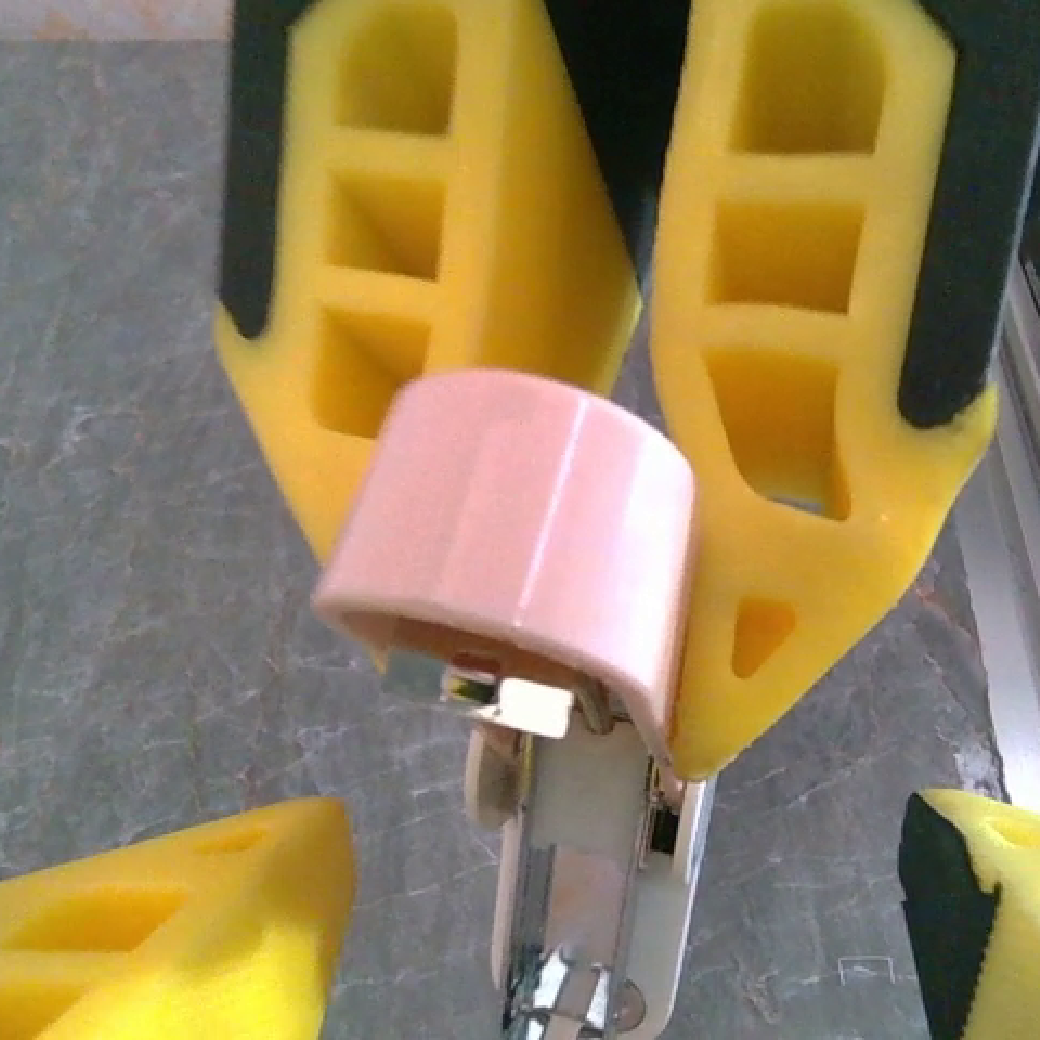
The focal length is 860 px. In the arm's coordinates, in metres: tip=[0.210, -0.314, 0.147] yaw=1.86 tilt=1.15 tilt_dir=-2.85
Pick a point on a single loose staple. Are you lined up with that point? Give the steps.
Single loose staple: at (869, 967)
Spot straight below the gripper: (622, 837)
Offset right in the picture ≈ 0.056 m
Offset up in the picture ≈ 0.016 m, after correcting for the viewing angle (in raw pixels, the point is below the landing spot)
Picture right, in the arm's axes = (cos(yaw), sin(yaw)) = (cos(1.86), sin(1.86)) = (-0.285, 0.958)
Picture up, in the arm's axes = (-sin(yaw), cos(yaw)) = (-0.958, -0.285)
Move = offset right × picture right + offset up × picture up = 0.056 × (-0.285, 0.958) + 0.016 × (-0.958, -0.285) = (-0.031, 0.049) m
New position = tip + move = (0.210, -0.314) + (-0.031, 0.049) = (0.179, -0.265) m
Length of the move = √((-0.031)² + 0.049²) = 0.058 m
Lined up (within 0.02 m)? 0.058 ≥ 0.02, so no
